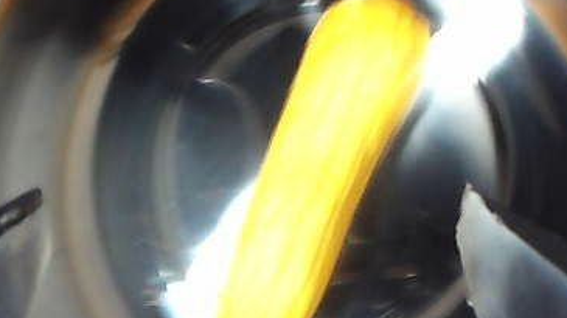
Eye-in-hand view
What's the approach distance from the fingertips to the corn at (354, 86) (cm)? -> Approx. 10 cm
aligned with the corn within 2 cm? Yes or no? -> No
